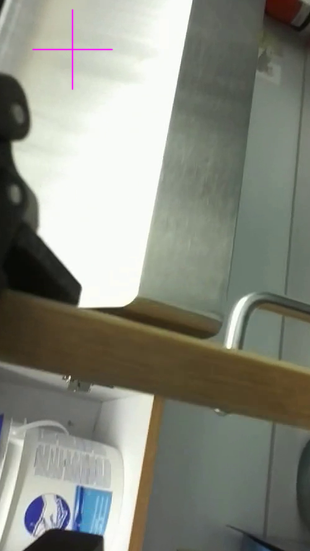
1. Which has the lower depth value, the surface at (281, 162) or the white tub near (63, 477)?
The white tub near (63, 477)
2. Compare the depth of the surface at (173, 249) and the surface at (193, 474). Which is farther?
The surface at (193, 474)
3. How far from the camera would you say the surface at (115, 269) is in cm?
~38.7 centimetres
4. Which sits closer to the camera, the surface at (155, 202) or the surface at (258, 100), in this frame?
The surface at (155, 202)
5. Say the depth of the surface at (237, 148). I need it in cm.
~40.4 centimetres
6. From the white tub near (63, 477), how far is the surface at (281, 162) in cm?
~88.0 centimetres
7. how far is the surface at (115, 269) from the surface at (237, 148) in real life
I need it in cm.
~14.8 centimetres
